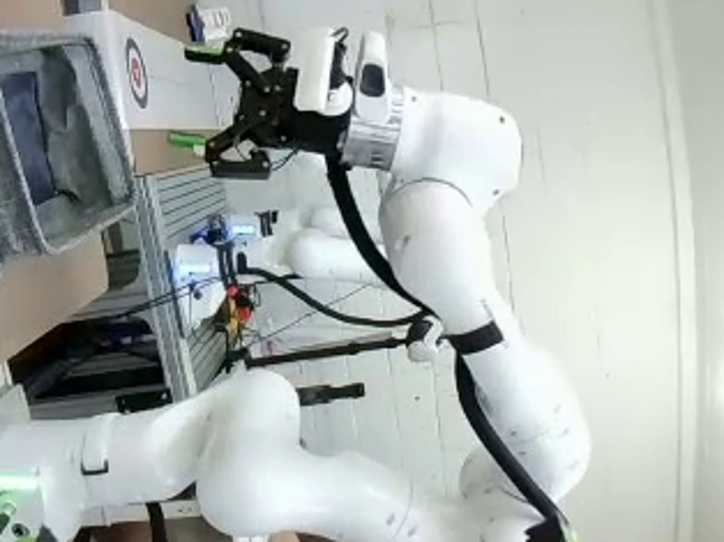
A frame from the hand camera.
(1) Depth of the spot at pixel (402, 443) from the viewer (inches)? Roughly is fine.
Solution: 149
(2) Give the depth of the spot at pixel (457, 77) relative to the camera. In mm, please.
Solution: 3642
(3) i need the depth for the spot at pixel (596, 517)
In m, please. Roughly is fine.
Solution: 3.88
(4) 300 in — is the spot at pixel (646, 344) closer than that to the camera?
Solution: Yes.
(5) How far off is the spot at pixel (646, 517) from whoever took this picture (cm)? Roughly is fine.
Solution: 387
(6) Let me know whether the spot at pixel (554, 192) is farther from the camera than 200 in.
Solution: No.
